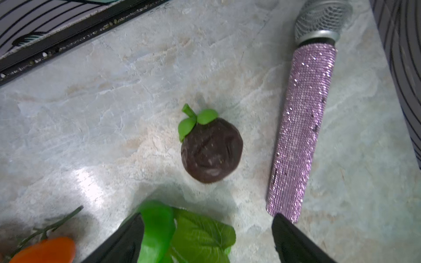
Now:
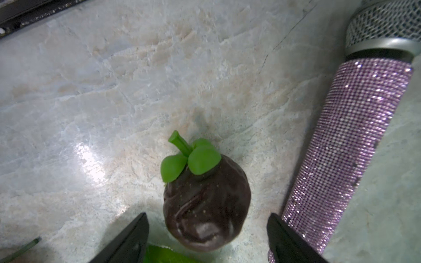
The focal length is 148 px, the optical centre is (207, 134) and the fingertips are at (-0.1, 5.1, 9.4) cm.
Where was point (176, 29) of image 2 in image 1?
[179, 39]
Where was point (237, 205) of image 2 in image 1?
[233, 142]
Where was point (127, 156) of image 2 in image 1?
[149, 133]
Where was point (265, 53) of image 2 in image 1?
[241, 50]
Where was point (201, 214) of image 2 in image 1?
[210, 147]
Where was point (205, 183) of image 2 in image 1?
[210, 128]
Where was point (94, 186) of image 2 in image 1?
[124, 159]
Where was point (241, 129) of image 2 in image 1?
[232, 106]
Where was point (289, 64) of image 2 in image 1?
[260, 56]
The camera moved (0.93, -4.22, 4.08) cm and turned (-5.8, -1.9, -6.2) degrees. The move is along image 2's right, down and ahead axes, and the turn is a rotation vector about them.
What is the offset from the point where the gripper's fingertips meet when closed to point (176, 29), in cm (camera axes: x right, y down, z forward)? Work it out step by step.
Same point in image 1: (179, 39)
Lens distortion: small
With the camera's turn undone = (179, 39) rotated by (5.8, 1.9, 6.2) degrees = (194, 14)
Shift in x = 194 - 176 = 18 px
Pixels from centre = 194 - 207 = -13 px
Depth = (focal length * move right - pixels from centre * move ahead) / shift = (148 * 0.93 - (-13) * 4.08) / 18 = (137.64 - (-53.04)) / 18 = 190.68 / 18 = 10.6 cm
Right of the camera ≈ -2.2 cm
Down from the camera ≈ -7.1 cm
From the fingertips = (right, down, depth) - fingertips = (-2.2, -7.1, 10.6) - (-0.1, 5.1, 9.4) = (-2.1, -12.2, 1.2) cm
Between the fingers? no
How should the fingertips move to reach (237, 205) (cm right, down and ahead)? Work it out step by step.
Same point in image 1: (233, 142)
Lens distortion: small
With the camera's turn undone = (233, 142) rotated by (5.8, 1.9, 6.2) degrees = (238, 130)
Shift in y = 130 - 205 = -75 px
Pixels from centre = 130 - 134 = -4 px
Depth = (focal length * move down - pixels from centre * move ahead) / shift = (148 * (-4.22) - (-4) * 4.08) / (-75) = (-624.56 - (-16.32)) / (-75) = -608.24 / (-75) = 8.1 cm
Right of the camera ≈ 1.7 cm
Down from the camera ≈ 3.6 cm
From the fingertips = (right, down, depth) - fingertips = (1.7, 3.6, 8.1) - (-0.1, 5.1, 9.4) = (1.8, -1.5, -1.3) cm
Between the fingers? no
